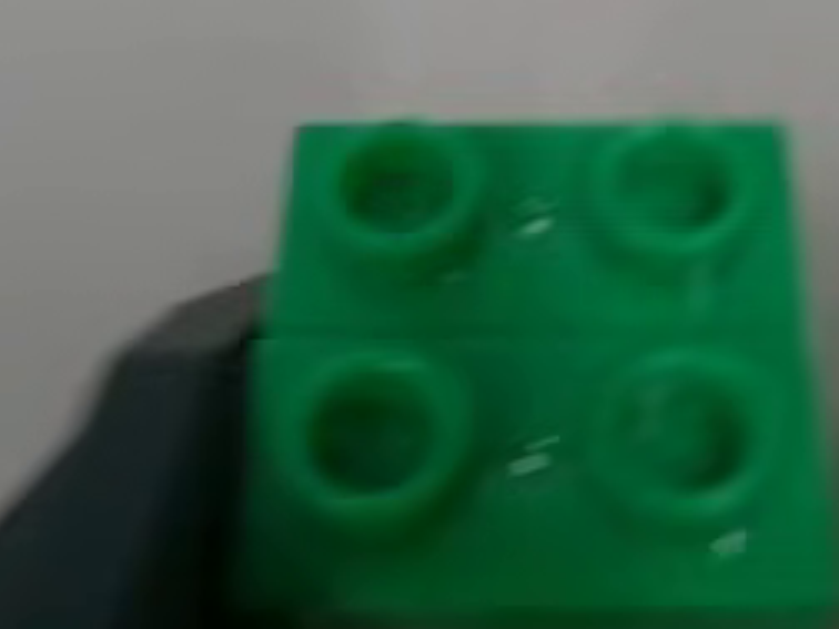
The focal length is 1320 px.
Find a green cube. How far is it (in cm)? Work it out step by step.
Position in the image: (544, 434)
Edges: (248, 444), (824, 444)
Size in the image = 824 - 248 = 576 px
Actual size ≈ 3.3 cm
Distance = focal length · actual size / size in the image = 1320 · 3.3 / 576 = 7.6 cm
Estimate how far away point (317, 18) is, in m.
0.131
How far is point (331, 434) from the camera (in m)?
0.073
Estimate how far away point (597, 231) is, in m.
0.079
